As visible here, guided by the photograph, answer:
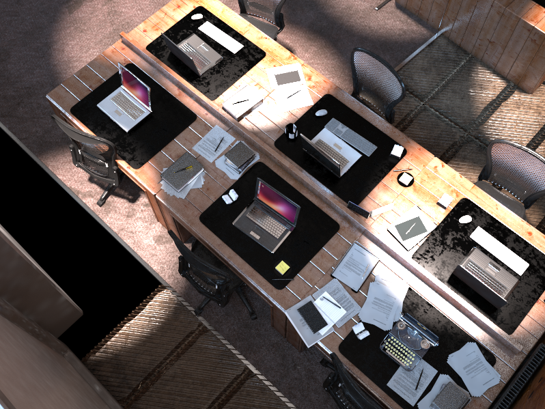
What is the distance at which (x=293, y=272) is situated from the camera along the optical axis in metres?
4.36

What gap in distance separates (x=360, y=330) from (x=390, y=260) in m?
0.58

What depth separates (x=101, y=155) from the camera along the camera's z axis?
15.6 ft

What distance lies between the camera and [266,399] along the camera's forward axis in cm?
470

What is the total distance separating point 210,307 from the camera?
197 inches

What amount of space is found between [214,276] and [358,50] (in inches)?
84.3

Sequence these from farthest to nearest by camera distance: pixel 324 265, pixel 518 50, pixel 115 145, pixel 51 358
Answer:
1. pixel 518 50
2. pixel 115 145
3. pixel 324 265
4. pixel 51 358

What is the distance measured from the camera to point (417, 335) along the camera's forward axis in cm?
409

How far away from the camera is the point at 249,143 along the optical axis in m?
4.84

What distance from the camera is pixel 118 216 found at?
17.6 ft

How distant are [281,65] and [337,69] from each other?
1.08 m

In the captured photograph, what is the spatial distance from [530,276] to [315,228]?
61.8 inches

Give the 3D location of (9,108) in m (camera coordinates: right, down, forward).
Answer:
(-2.56, -0.94, 5.88)

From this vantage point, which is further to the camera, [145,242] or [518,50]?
[518,50]

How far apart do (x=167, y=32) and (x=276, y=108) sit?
4.14 ft

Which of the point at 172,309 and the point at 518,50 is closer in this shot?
the point at 172,309

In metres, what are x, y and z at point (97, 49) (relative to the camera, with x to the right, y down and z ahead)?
(-1.80, -1.60, 6.19)

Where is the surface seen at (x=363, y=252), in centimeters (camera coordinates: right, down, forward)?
(66, 35, 442)

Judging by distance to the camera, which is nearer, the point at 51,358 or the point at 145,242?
the point at 51,358

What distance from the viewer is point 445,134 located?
573 centimetres

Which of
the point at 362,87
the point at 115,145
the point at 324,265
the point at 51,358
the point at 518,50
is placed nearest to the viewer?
the point at 51,358

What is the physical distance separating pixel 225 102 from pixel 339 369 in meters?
2.32

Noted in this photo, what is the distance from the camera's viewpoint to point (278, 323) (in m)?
4.68
